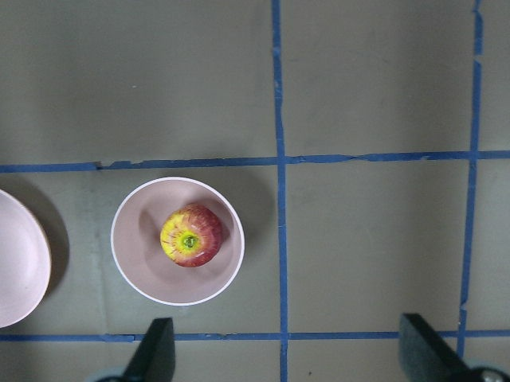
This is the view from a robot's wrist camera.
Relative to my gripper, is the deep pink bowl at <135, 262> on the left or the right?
Left
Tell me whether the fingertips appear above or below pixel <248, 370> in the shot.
Above
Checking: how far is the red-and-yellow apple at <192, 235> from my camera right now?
41.6cm
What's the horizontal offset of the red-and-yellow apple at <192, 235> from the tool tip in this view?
Left: 8.6cm
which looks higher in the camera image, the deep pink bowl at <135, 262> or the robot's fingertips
The deep pink bowl at <135, 262>
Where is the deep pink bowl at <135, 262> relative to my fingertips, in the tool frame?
Left: 15.8cm / down: 5.2cm / forward: 27.5cm
